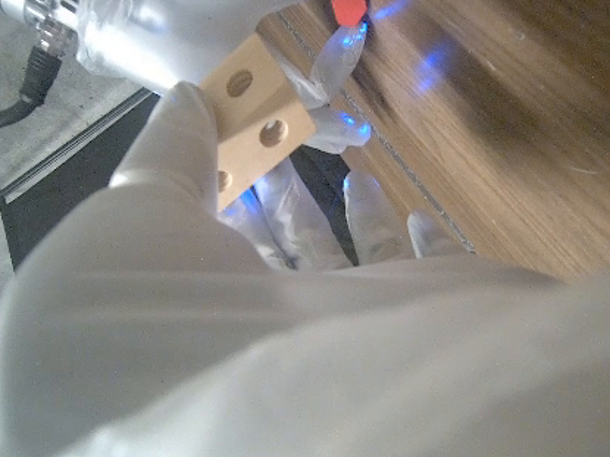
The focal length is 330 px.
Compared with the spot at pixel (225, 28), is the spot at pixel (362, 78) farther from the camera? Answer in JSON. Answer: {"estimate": true}
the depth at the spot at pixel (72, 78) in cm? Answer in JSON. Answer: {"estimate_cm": 86.9}
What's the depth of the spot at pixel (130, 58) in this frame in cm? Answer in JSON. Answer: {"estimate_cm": 20.5}
